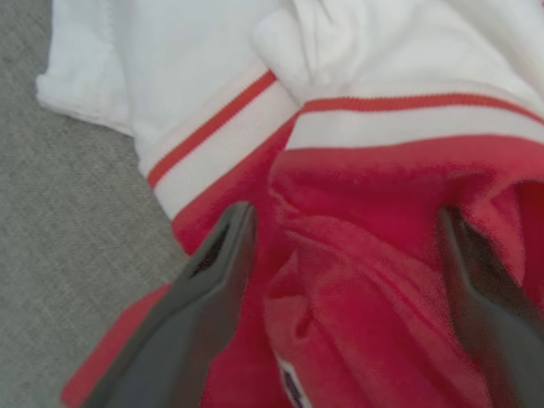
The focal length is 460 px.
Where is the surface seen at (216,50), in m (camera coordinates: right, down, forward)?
(-0.016, -0.044, 0.128)

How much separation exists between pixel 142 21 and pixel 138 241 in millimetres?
64

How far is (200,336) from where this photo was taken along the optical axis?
8.1 cm

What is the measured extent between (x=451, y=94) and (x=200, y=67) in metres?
0.071

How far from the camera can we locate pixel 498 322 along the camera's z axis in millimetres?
73

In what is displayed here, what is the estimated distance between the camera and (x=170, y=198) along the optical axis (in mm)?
125

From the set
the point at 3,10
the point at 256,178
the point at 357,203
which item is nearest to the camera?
the point at 357,203

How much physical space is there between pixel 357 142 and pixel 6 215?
11.5 cm

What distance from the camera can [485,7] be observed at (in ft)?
0.298

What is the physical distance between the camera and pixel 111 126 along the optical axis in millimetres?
140

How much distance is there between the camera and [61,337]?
148 millimetres

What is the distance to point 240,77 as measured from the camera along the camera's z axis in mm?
127

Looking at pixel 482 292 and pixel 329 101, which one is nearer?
pixel 482 292

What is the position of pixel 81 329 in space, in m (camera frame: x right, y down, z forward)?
(-0.057, 0.038, 0.146)

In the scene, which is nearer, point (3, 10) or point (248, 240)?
point (248, 240)

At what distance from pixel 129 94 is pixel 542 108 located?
0.352 feet

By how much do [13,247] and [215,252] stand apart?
0.281 feet

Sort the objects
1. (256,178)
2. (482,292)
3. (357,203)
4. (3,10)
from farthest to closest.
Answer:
1. (3,10)
2. (256,178)
3. (357,203)
4. (482,292)

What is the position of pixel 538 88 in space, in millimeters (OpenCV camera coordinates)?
(57, -25, 90)

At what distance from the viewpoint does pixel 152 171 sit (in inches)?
4.98

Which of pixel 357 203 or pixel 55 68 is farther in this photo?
pixel 55 68

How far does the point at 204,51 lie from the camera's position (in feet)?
0.422
